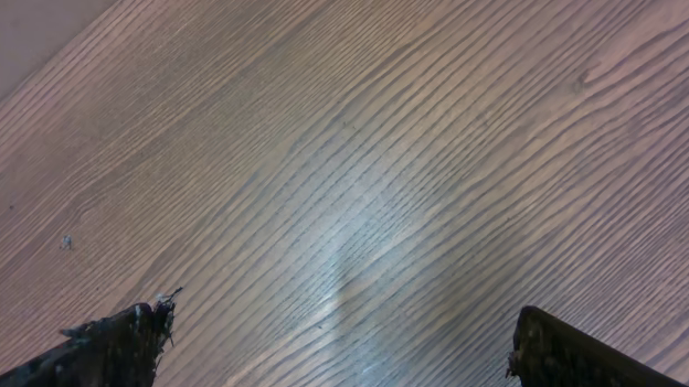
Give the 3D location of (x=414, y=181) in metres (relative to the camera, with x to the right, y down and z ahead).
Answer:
(0.056, -0.010, 0.284)

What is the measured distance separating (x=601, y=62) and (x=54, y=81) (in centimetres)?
50.9

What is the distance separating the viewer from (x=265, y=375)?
0.274 metres

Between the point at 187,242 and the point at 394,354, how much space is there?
0.193 m

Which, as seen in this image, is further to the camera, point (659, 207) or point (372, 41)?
point (372, 41)

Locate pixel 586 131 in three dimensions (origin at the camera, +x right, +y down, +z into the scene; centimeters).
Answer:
(18.4, -4.7, 27.0)

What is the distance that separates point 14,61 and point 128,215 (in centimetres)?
20.8

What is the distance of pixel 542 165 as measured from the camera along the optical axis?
0.271 meters

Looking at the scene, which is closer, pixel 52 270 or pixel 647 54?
pixel 647 54

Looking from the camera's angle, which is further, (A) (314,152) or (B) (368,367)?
(A) (314,152)

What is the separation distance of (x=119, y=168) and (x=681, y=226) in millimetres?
455

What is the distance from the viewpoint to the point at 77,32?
1.217ft

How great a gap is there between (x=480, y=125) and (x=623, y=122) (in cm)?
10.2

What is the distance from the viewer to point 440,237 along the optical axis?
27.3 centimetres

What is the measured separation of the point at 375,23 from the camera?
1.041 ft

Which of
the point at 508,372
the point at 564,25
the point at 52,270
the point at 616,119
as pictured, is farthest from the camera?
the point at 52,270

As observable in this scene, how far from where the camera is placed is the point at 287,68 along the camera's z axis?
1.059ft

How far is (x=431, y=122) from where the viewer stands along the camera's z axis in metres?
0.291

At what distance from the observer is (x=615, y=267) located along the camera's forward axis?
0.250m

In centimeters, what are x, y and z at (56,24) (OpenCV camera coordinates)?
(-28.8, -17.0, 35.4)

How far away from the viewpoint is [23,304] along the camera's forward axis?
32.0 centimetres

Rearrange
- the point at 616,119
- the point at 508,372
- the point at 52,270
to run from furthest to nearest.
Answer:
the point at 52,270 → the point at 616,119 → the point at 508,372

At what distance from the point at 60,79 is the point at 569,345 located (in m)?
0.471
